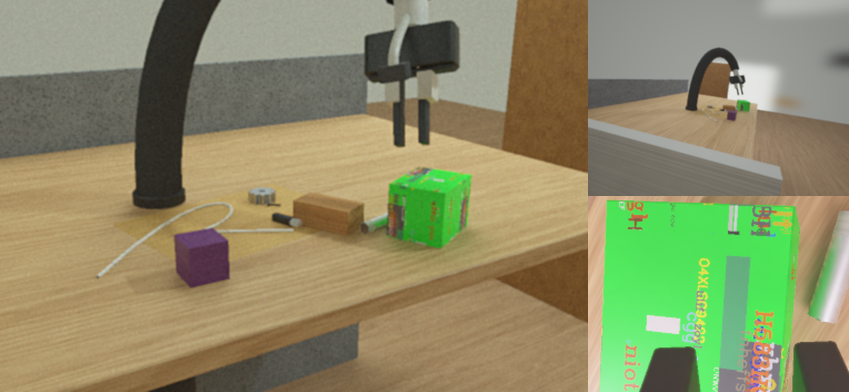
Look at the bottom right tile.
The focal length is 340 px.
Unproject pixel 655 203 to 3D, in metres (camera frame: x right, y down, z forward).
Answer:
(-0.028, -0.040, 0.149)

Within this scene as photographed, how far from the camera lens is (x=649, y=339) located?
0.508ft

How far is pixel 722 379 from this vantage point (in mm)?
147

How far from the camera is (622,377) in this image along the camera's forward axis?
0.160 m

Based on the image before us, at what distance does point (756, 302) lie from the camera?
14.1cm

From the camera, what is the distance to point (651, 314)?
15.4 cm

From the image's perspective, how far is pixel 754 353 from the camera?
143 millimetres

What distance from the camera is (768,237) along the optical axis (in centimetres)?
13.7

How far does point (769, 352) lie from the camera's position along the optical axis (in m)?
0.141

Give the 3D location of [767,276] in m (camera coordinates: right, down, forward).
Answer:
(0.020, -0.007, 0.139)

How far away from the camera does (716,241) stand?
0.143m
